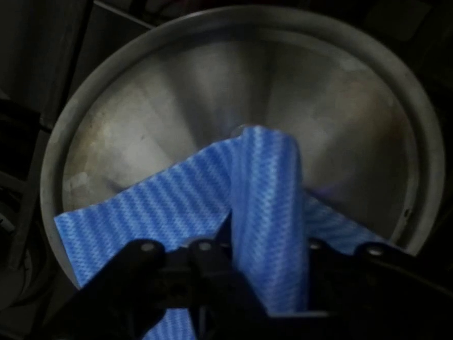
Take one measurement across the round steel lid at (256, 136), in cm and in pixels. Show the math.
True size ~ 18.5 cm
Endpoints: (45, 155), (437, 120)
Apparent size = sqrt((437 - 45)**2 + (155 - 120)**2) = 394 px
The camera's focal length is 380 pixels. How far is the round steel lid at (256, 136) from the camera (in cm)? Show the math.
Depth = focal length * true size / apparent size = 380 * 18.5 / 394 = 17.8 cm
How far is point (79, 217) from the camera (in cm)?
17.1
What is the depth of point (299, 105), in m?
0.180
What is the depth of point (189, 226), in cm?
16.6
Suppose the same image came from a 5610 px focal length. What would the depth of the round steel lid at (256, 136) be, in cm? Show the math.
Depth = focal length * true size / apparent size = 5610 * 18.5 / 394 = 263.4 cm
